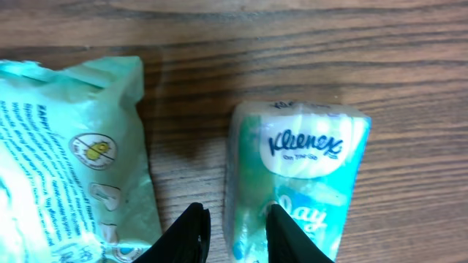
| gap fingertips the pale green packet located at (78, 212) | 0.056 meters |
